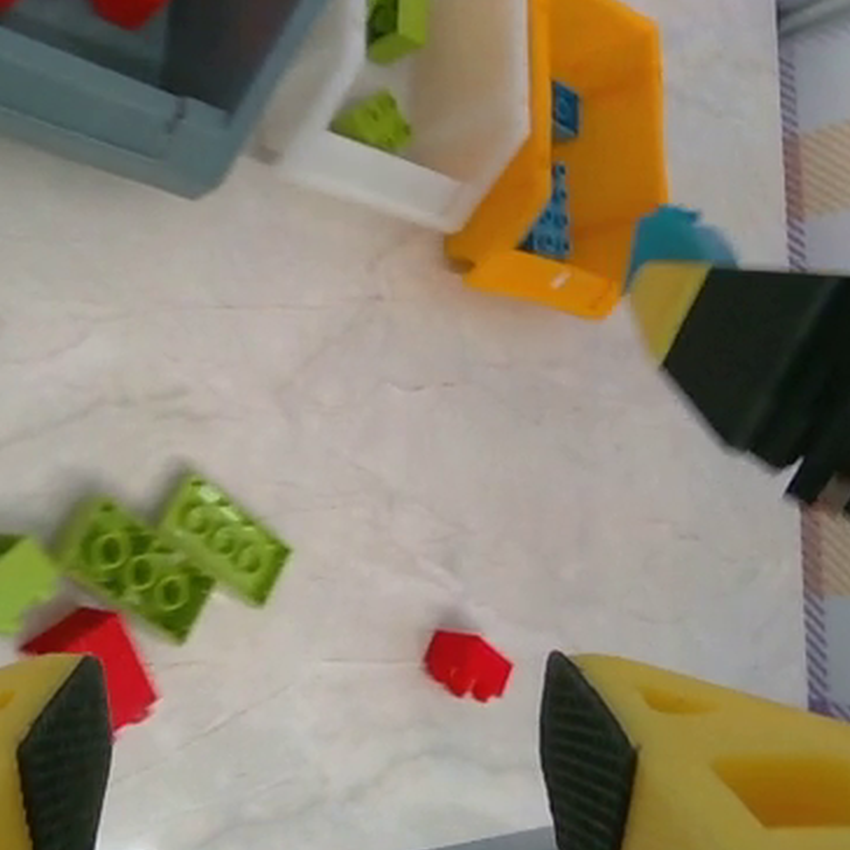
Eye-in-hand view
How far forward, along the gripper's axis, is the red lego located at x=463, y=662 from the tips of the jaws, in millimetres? 278 mm
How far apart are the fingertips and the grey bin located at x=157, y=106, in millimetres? 294 mm
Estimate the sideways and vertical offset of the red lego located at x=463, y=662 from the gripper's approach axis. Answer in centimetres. right: 7.3 cm, then down: 26.8 cm
